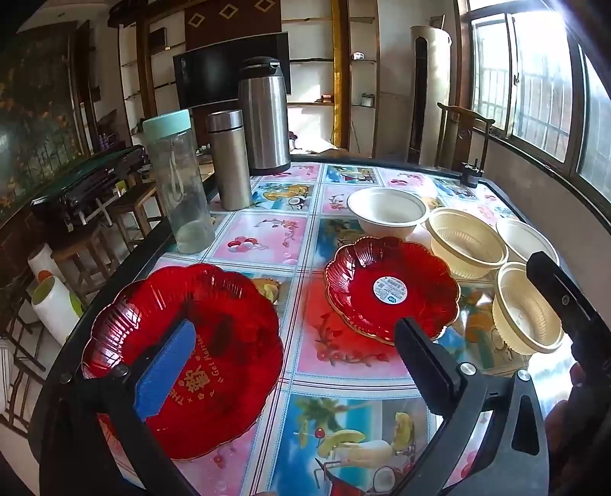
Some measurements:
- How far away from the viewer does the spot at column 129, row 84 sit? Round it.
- Roughly 182 cm.
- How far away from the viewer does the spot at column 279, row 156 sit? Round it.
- Roughly 57 cm.
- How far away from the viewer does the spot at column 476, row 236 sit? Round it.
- Roughly 31 cm.
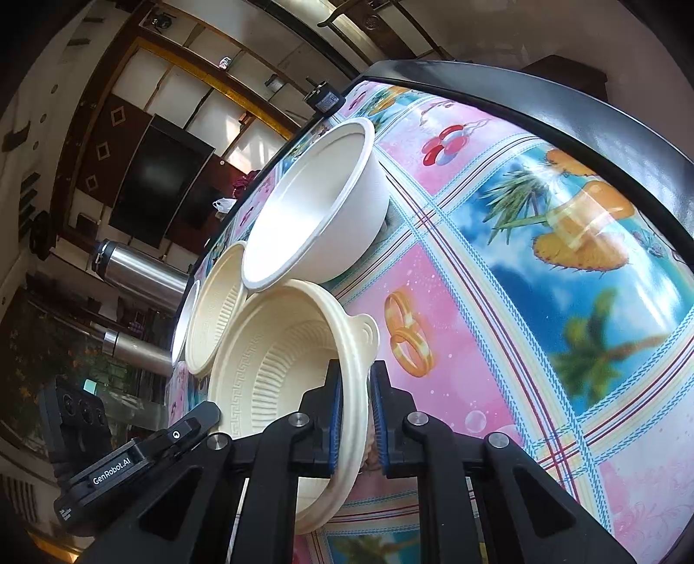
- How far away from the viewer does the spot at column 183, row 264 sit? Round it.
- Roughly 261 cm.
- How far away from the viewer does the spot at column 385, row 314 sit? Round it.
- Roughly 15 cm.
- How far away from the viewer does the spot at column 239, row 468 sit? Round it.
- Roughly 6 cm.
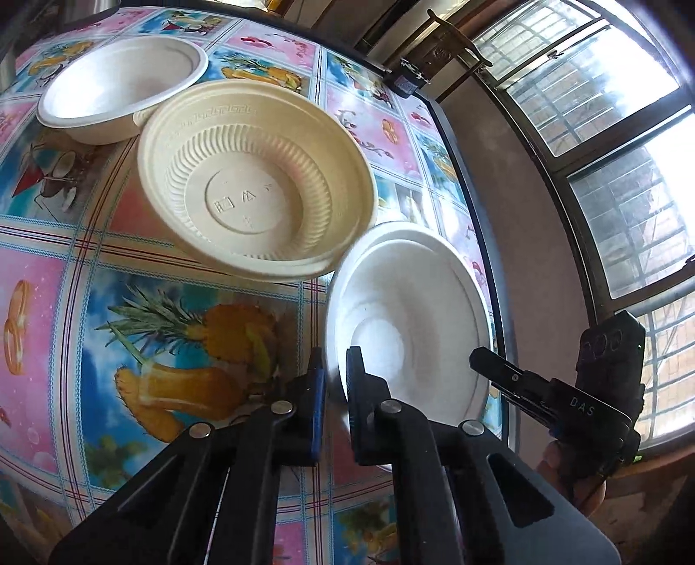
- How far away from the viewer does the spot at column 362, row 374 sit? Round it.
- Roughly 10 cm.
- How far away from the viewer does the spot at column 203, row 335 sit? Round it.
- Roughly 13 cm.
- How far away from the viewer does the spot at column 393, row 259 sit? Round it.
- Roughly 16 cm.
